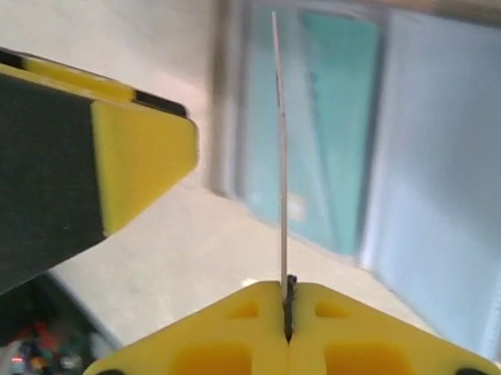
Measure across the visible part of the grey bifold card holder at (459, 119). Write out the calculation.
Real span ~ 10.1 cm
Endpoints: (423, 317), (481, 5)
Span in the image = sqrt((481 - 423)**2 + (317 - 5)**2) = 317 px
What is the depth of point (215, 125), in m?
0.245
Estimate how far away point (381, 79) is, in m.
0.172
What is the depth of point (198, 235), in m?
0.277
